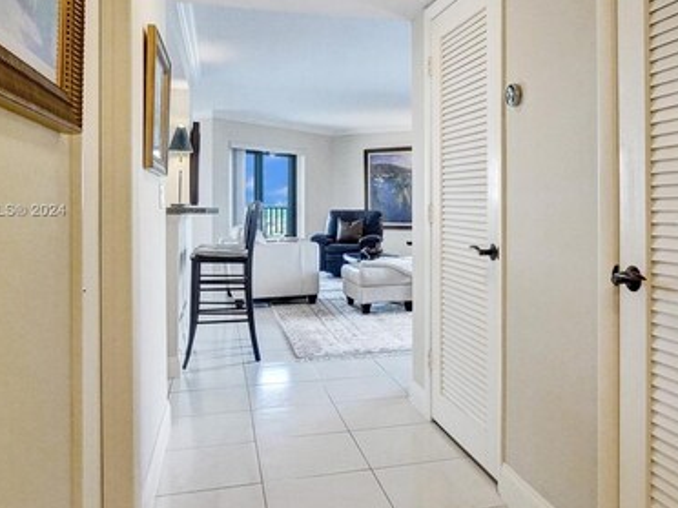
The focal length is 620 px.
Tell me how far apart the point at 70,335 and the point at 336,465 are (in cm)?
147

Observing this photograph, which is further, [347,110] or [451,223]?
[347,110]

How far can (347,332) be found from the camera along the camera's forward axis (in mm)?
5126

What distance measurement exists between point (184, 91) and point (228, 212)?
13.4 ft

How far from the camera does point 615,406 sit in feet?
5.29

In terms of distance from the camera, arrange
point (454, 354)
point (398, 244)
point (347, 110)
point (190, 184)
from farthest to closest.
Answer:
point (398, 244) > point (347, 110) > point (190, 184) > point (454, 354)

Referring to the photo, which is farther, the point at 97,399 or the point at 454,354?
the point at 454,354

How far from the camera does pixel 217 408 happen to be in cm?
338

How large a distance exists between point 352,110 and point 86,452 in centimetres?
702

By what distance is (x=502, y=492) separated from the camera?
2.29m

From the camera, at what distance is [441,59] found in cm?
287

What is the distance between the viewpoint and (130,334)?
1958 mm

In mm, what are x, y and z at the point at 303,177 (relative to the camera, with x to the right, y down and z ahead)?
(-553, -1268, 10197)

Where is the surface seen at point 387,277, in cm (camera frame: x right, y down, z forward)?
(48, 22, 594)

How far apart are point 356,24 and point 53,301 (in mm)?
3571

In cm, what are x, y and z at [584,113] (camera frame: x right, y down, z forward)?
(72, -41, 172)

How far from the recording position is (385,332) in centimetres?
513

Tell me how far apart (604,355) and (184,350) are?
349cm

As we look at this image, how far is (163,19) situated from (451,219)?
5.41ft

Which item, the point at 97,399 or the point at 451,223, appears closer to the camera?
the point at 97,399

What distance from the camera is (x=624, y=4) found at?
4.90 ft

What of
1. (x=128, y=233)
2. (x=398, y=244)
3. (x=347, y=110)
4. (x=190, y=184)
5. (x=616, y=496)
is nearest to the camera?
(x=616, y=496)

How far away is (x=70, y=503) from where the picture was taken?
1523 mm
